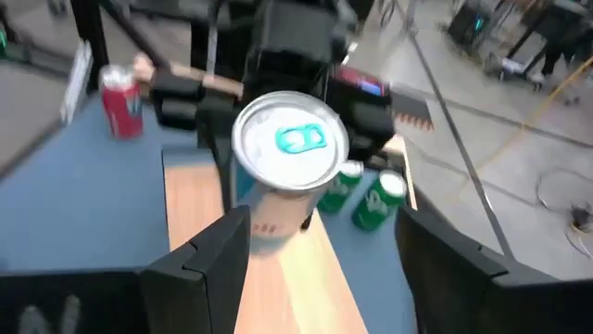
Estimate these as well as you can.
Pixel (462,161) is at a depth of 2.4 metres.
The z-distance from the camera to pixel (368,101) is 0.2 metres.
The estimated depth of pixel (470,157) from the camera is 2.4 metres.
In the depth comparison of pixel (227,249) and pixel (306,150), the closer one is pixel (227,249).
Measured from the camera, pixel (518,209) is 2.1 metres away.
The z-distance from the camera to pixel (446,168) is 2.3 metres.
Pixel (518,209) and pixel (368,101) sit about 2.5 metres from each other.
